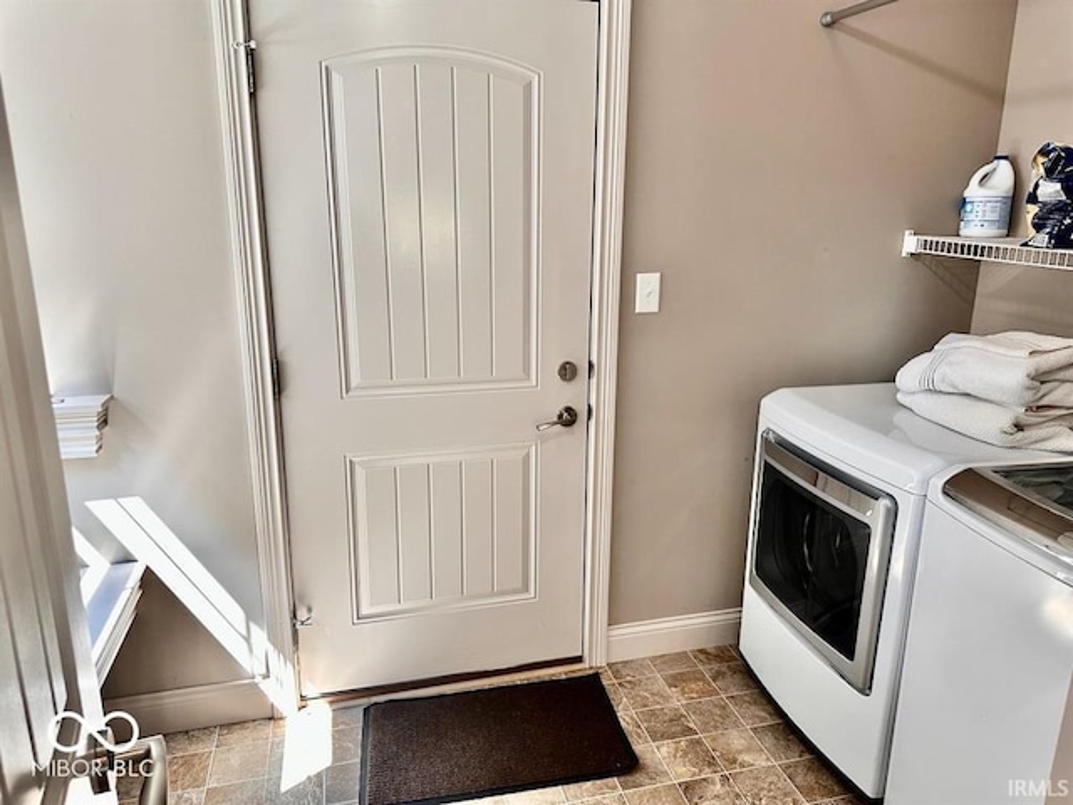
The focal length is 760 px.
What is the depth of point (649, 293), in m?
2.180
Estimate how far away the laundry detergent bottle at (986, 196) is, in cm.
223.0
